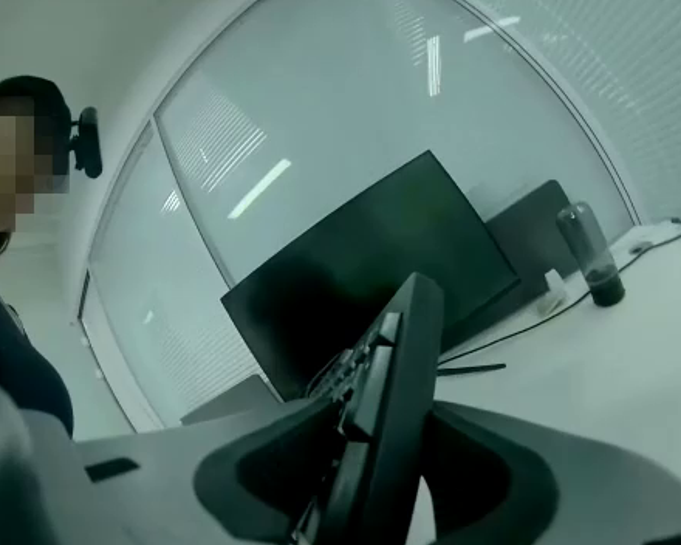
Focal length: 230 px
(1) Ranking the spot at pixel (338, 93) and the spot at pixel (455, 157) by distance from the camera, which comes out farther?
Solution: spot at pixel (338, 93)
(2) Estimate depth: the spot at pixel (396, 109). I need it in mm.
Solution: 595
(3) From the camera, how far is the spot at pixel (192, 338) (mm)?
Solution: 997
